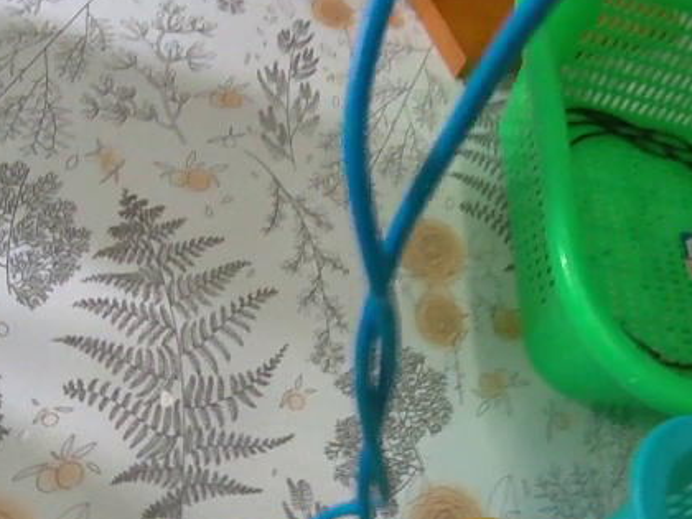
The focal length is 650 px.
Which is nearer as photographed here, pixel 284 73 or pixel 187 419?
pixel 187 419

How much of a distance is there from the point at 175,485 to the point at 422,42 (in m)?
0.32

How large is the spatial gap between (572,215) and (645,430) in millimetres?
152

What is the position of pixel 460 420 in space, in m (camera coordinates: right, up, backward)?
(0.057, -0.080, -0.313)

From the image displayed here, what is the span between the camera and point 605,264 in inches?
15.08

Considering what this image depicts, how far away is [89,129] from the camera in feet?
1.09

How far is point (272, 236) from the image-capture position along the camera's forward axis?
333 mm

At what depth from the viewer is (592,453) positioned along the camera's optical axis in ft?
1.06

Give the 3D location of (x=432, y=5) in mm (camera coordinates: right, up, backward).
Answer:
(56, 164, -428)

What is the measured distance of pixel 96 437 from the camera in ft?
0.87

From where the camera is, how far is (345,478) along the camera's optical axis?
11.21 inches

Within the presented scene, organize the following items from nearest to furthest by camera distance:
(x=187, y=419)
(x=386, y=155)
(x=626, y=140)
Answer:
(x=187, y=419) < (x=386, y=155) < (x=626, y=140)

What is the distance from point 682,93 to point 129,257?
361 mm

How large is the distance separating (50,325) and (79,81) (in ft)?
0.45

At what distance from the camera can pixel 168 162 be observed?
1.103 ft

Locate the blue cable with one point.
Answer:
(374, 290)

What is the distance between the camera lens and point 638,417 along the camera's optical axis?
1.124 ft

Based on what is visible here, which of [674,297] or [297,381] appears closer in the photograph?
[297,381]
